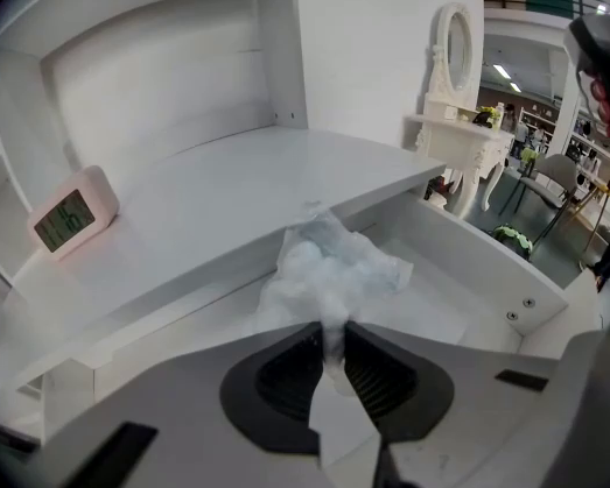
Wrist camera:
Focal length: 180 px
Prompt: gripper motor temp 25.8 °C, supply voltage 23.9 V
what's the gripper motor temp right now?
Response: The gripper motor is at 25.8 °C.

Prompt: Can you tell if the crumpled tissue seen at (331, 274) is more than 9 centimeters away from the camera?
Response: yes

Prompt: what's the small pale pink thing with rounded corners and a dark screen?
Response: a digital clock

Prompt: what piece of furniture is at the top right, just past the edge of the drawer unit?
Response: a white vanity table with a mirror

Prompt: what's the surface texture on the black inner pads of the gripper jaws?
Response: ridged, with parallel grooves

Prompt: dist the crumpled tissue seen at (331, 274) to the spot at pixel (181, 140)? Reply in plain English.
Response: approx 63.9 centimeters

